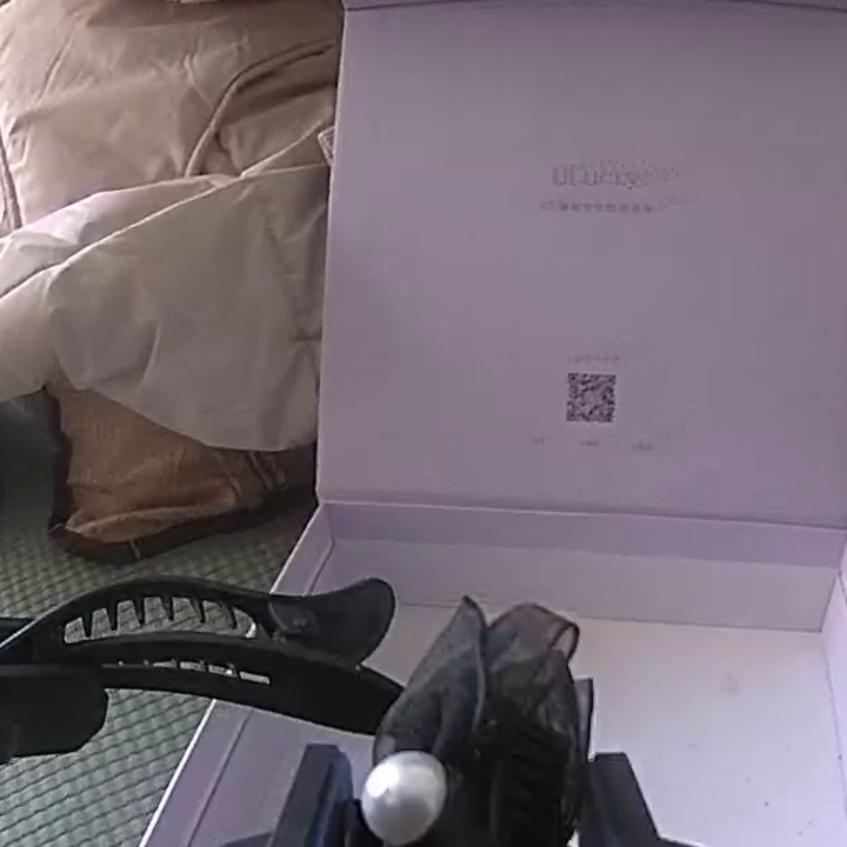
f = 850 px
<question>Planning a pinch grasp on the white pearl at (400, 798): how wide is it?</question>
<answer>0.4 inches</answer>
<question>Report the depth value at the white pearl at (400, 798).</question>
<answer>3.7 inches</answer>
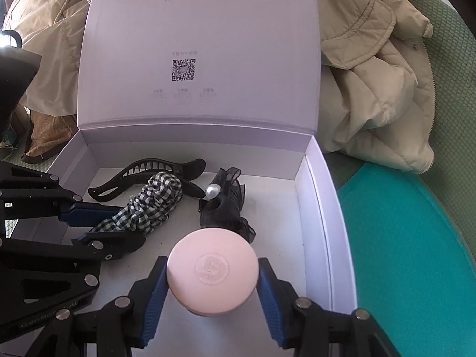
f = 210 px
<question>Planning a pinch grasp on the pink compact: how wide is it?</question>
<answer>1.9 inches</answer>
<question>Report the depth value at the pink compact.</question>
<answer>4.2 inches</answer>
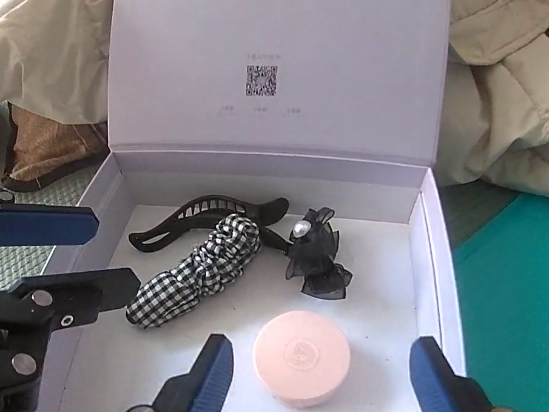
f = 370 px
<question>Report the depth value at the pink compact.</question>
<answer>7.3 inches</answer>
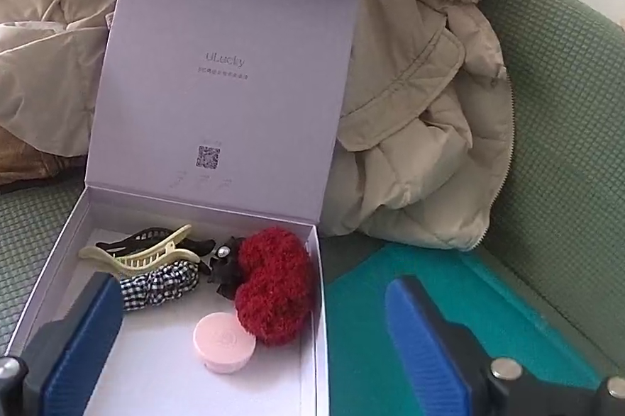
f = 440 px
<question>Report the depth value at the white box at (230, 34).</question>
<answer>15.2 inches</answer>
